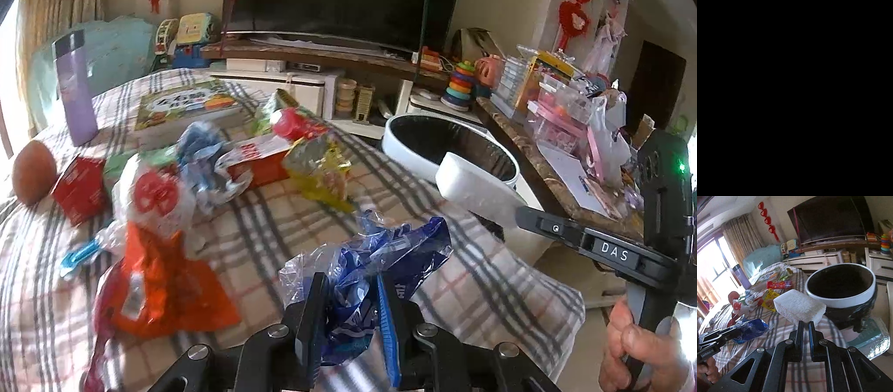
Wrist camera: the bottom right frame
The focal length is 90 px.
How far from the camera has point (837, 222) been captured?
32.89 inches

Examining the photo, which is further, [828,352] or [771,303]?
[771,303]

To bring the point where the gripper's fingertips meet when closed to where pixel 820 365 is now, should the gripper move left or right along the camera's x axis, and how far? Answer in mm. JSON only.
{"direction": "right", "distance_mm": 23}

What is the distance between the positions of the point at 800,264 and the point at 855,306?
1.460 m

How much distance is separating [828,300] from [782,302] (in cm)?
9.0

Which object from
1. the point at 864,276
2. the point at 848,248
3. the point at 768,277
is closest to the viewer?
the point at 864,276

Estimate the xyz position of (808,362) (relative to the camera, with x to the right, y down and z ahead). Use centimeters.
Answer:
(1.9, 11.1, 12.1)

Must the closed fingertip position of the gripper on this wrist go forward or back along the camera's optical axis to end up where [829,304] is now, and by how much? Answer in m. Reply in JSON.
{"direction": "forward", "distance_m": 0.051}

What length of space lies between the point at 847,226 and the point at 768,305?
4.126 ft

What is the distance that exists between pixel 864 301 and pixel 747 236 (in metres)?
2.847

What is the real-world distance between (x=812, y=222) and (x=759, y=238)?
71.20 inches

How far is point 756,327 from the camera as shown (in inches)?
6.89

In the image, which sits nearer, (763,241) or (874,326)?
(874,326)

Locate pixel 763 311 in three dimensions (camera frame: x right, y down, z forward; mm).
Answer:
(-105, 58, 295)

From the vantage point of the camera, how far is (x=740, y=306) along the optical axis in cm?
29.6

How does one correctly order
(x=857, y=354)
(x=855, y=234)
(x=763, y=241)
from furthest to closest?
(x=763, y=241) → (x=855, y=234) → (x=857, y=354)

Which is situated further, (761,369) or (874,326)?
(874,326)

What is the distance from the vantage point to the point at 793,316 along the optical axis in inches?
5.16

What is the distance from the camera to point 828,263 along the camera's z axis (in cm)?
115.2

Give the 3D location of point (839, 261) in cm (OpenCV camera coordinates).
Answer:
(56.2, -43.2, 105.0)

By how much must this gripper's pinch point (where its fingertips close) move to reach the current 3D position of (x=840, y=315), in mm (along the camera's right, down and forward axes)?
(78, -1, 42)

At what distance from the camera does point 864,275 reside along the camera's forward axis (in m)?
0.230

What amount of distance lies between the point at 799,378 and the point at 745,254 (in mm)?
2679

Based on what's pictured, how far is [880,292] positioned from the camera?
0.620m

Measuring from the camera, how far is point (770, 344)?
0.183 meters

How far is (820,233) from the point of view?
1136 millimetres

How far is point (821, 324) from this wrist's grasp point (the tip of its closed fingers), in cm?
6.0
